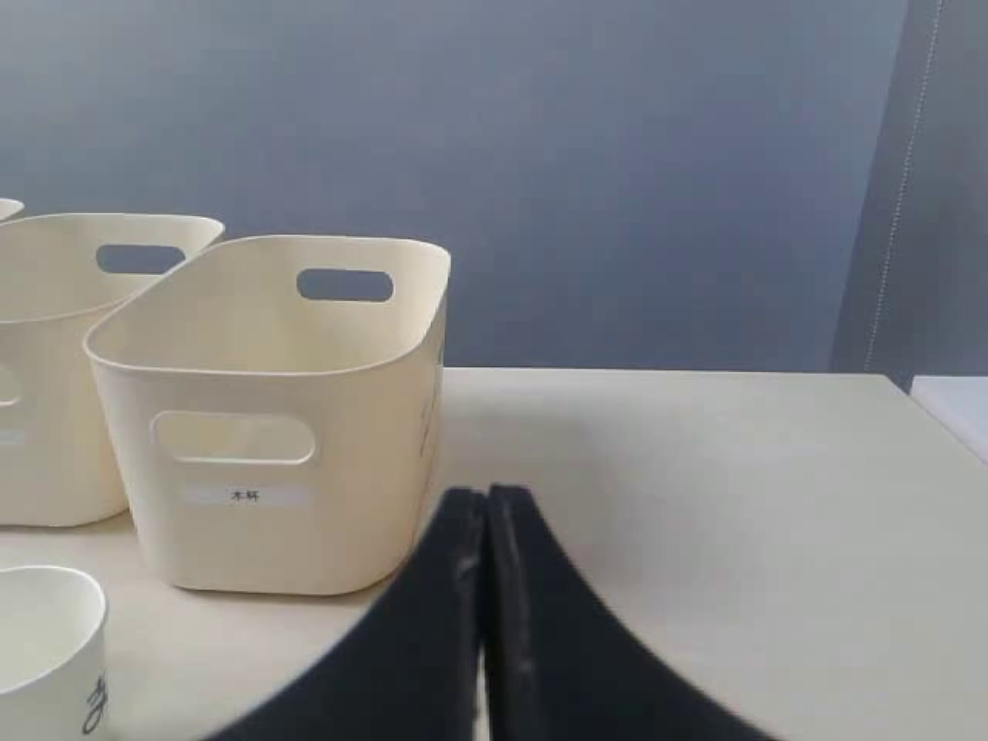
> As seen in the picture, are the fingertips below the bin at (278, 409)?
Yes.
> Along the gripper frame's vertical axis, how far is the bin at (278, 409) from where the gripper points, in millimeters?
86 mm down.
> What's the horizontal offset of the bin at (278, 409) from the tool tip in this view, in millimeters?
98 mm to the left.
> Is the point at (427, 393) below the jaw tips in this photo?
No.
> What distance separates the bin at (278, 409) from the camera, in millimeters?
362 mm.
